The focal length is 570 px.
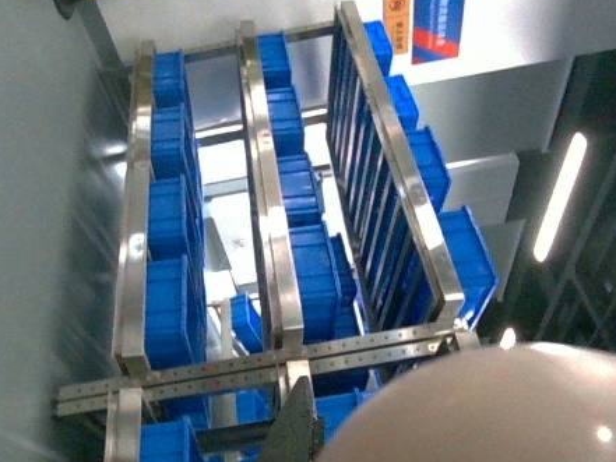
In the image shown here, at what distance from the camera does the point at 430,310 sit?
198.9cm

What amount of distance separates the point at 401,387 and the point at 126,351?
6.508 ft

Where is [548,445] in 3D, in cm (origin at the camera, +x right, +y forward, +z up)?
(2.8, 6.5, -2.5)

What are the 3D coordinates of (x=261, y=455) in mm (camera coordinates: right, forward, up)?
(-8, 92, -38)

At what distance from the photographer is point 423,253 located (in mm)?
2069

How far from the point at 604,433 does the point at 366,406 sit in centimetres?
3.1

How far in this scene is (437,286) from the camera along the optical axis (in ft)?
6.389

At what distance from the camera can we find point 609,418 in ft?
0.218

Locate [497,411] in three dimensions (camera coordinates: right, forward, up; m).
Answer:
(0.024, 0.070, -0.023)

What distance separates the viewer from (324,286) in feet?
6.694

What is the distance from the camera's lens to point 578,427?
0.066 m

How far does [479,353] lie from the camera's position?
7.8cm

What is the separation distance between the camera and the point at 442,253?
2.031 meters

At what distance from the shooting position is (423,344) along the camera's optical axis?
6.456ft
